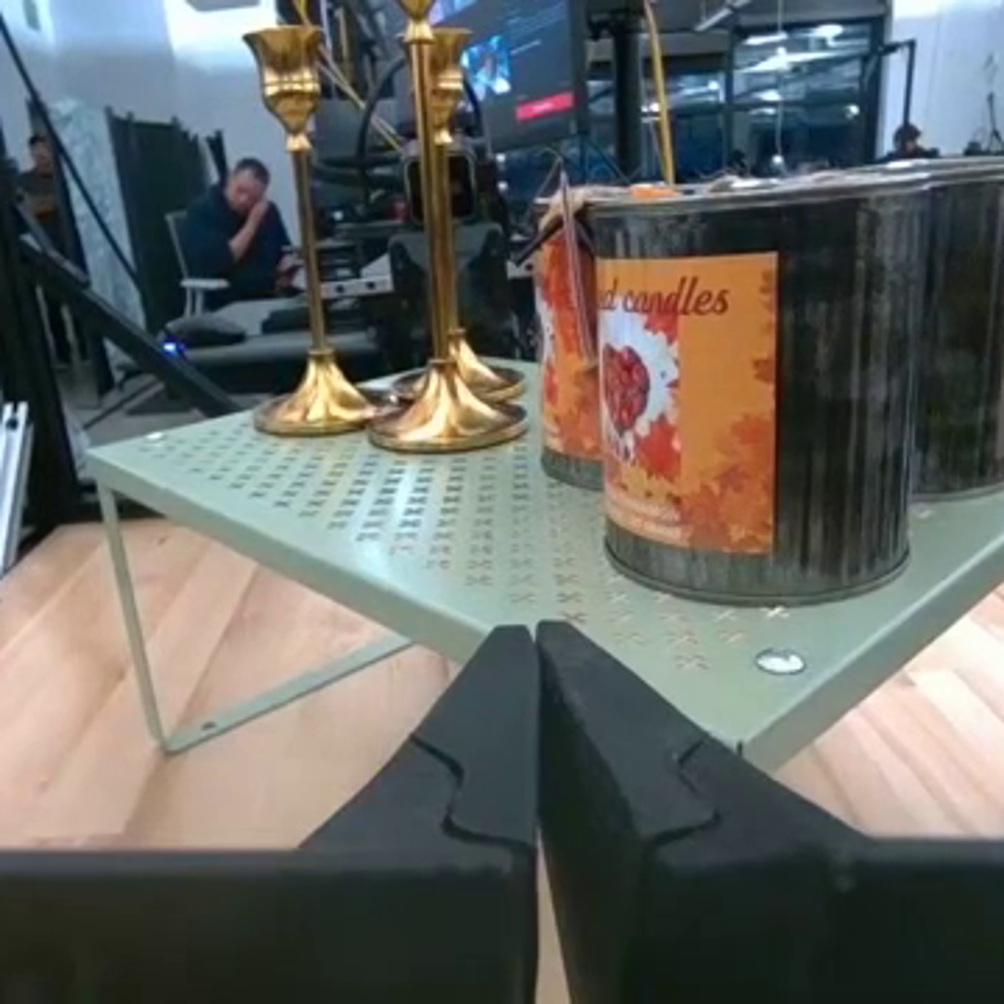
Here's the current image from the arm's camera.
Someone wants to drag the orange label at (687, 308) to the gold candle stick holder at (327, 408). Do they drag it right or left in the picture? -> left
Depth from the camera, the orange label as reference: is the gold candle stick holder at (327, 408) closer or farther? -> farther
